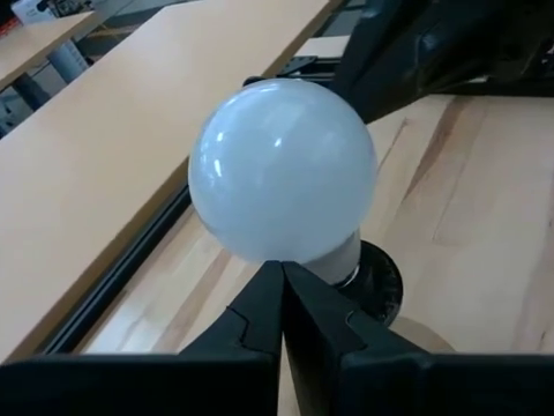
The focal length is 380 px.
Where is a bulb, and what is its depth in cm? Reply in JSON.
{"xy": [282, 163], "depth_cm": 11.3}
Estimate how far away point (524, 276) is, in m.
0.338
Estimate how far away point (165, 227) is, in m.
0.555
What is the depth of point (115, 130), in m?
0.847
